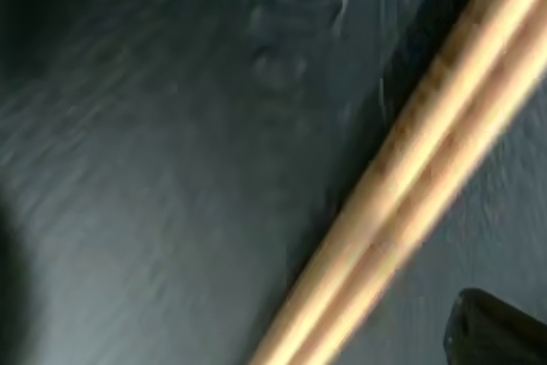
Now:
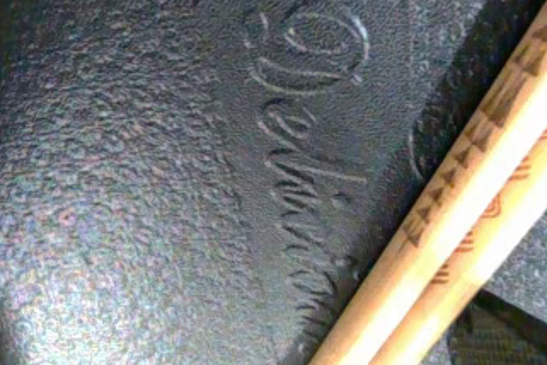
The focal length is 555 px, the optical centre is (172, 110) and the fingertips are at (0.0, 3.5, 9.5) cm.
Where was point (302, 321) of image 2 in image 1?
[287, 251]
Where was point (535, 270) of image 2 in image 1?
[487, 206]
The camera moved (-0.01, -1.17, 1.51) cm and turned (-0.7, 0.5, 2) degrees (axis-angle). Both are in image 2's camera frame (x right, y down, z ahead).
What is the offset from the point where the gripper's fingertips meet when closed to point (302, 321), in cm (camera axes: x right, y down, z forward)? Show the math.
Same point in image 1: (287, 251)
Lens distortion: small
With the camera's turn undone = (287, 251) rotated by (0.7, -0.5, -2) degrees = (286, 240)
Parallax in y = 240 - 321 = -81 px
Pixels from centre = 240 - 110 = 130 px
Depth = (focal length * move down - pixels from centre * move ahead) / parallax = (555 * (-1.17) - 130 * 1.51) / (-81) = (-649.35 - 196.3) / (-81) = -845.65 / (-81) = 10.4 cm
Right of the camera = (x - centre x) * depth / focal length = (302 - 172) * 10.4 / 555 = 2.4 cm
Down from the camera = (y - centre y) * depth / focal length = (321 - 110) * 10.4 / 555 = 4.0 cm
From the fingertips = (right, down, depth) - fingertips = (2.4, 4.0, 10.4) - (0.0, 3.5, 9.5) = (2.4, 0.5, 0.9) cm
Is that point where the fingertips would close? maybe
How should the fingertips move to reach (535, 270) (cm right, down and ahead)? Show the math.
Same point in image 1: (487, 206)
Lens distortion: small
With the camera's turn undone = (487, 206) rotated by (0.7, -0.5, -2) degrees = (483, 188)
Parallax in y = 188 - 270 = -82 px
Pixels from centre = 188 - 110 = 78 px
Depth = (focal length * move down - pixels from centre * move ahead) / parallax = (555 * (-1.17) - 78 * 1.51) / (-82) = (-649.35 - 117.78) / (-82) = -767.13 / (-82) = 9.4 cm
Right of the camera = (x - centre x) * depth / focal length = (535 - 172) * 9.4 / 555 = 6.1 cm
Down from the camera = (y - centre y) * depth / focal length = (270 - 110) * 9.4 / 555 = 2.7 cm
From the fingertips = (right, down, depth) - fingertips = (6.1, 2.7, 9.4) - (0.0, 3.5, 9.5) = (6.1, -0.8, -0.1) cm
Is that point where the fingertips would close? no
